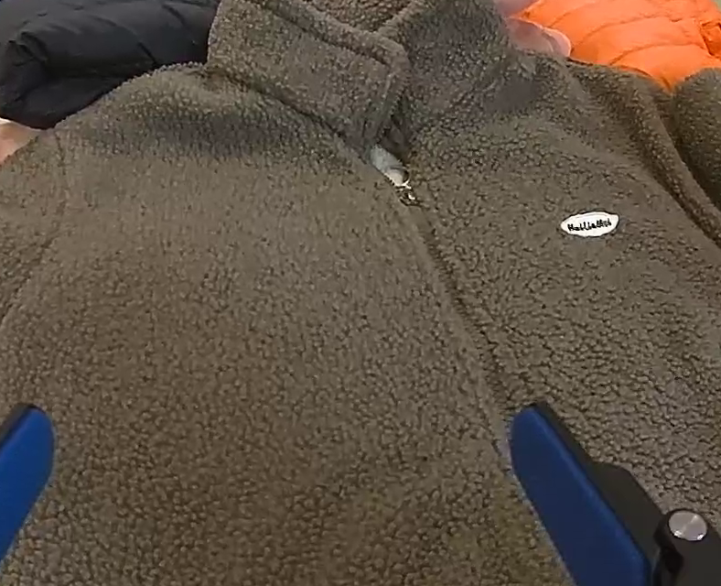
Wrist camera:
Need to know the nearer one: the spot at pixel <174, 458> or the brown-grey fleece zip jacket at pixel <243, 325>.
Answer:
the spot at pixel <174, 458>
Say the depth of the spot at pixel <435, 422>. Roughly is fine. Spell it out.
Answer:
nine inches
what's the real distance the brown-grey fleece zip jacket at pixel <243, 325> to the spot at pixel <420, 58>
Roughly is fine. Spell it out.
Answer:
nine inches
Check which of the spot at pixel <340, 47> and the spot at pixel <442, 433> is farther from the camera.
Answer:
the spot at pixel <340, 47>
